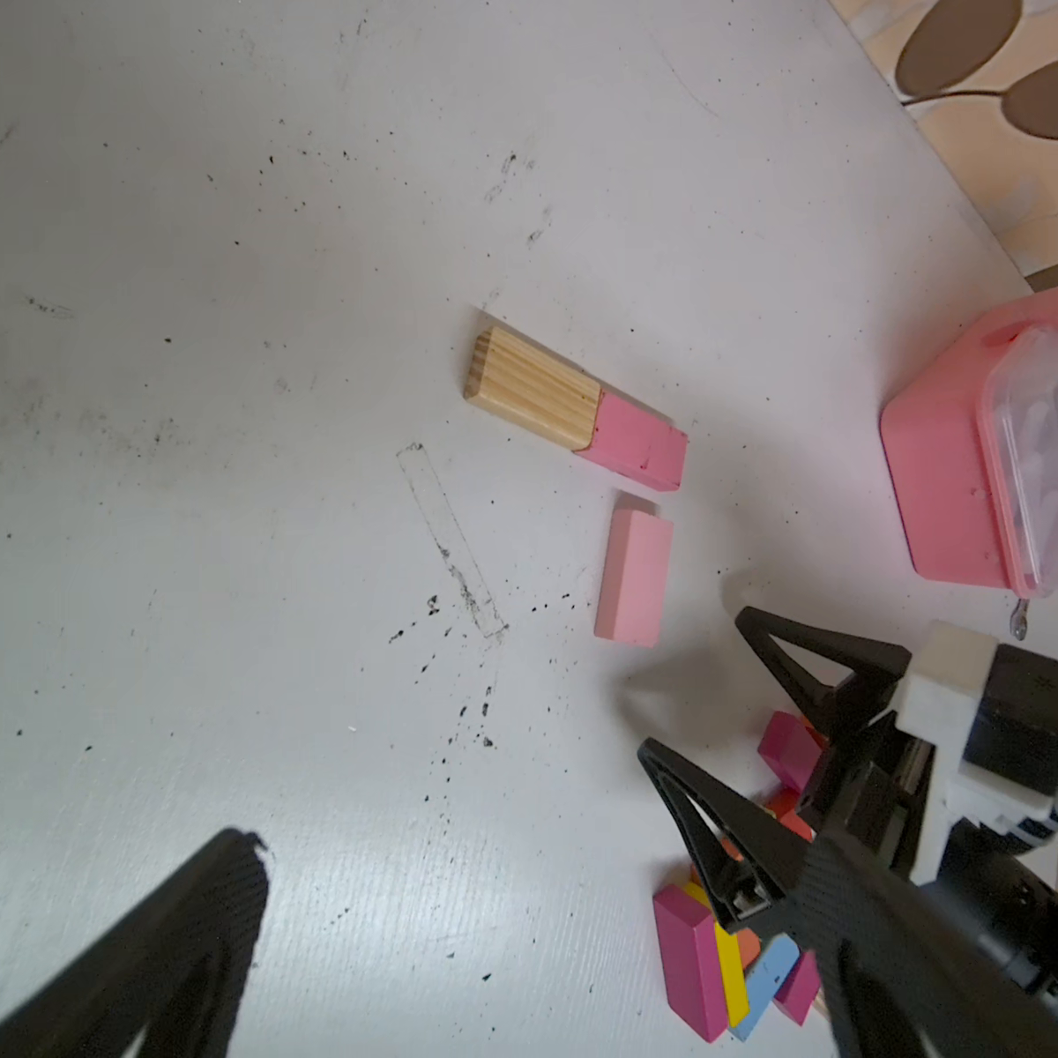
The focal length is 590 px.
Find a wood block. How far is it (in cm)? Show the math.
Location: (519, 383)
Edges: (472, 359), (595, 417)
Apparent size = sqrt((595 - 472)**2 + (417 - 359)**2) = 136 px
Physical size ~ 6.2 cm
Distance = focal length * physical size / apparent size = 590 * 6.2 / 136 = 26.9 cm
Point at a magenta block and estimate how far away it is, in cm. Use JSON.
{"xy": [790, 751], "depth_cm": 35.0}
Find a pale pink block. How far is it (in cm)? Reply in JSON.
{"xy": [637, 553], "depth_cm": 28.4}
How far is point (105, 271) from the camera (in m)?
0.18
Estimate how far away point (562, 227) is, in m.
0.28
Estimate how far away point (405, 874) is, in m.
0.23
